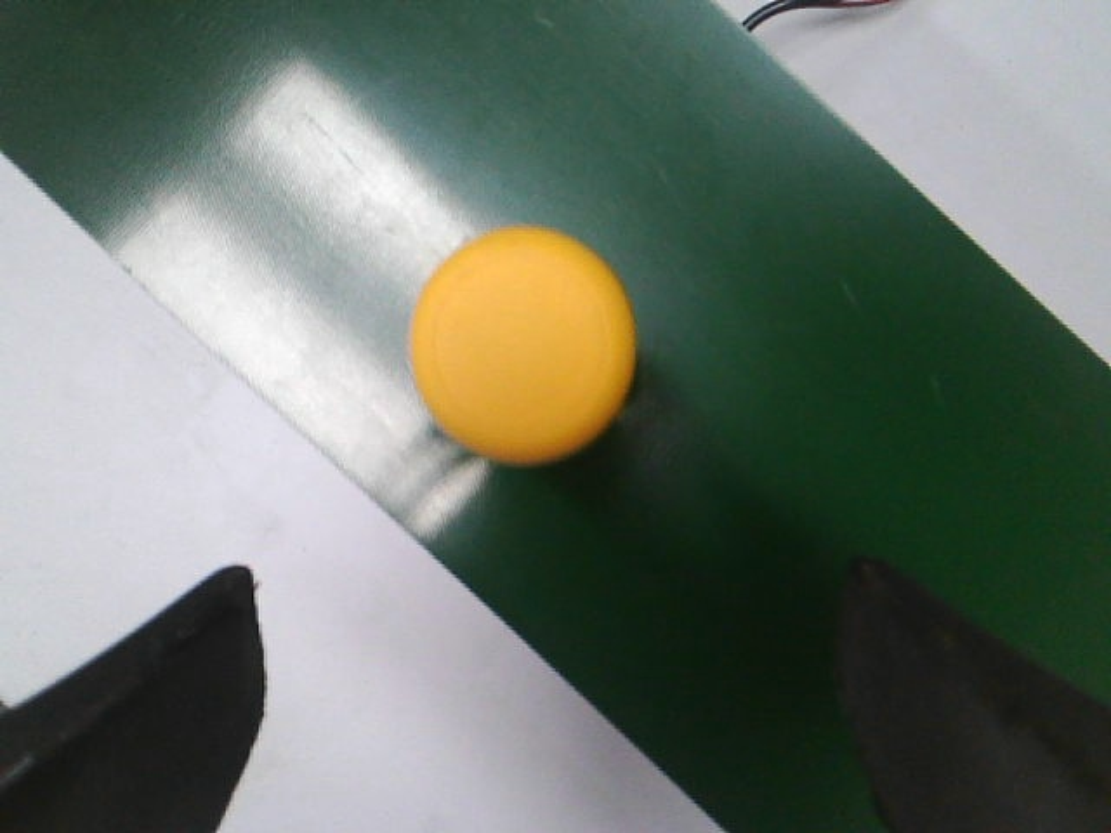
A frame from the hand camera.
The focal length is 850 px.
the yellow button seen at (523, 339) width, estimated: 3.1 cm
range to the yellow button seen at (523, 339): 11.4 cm
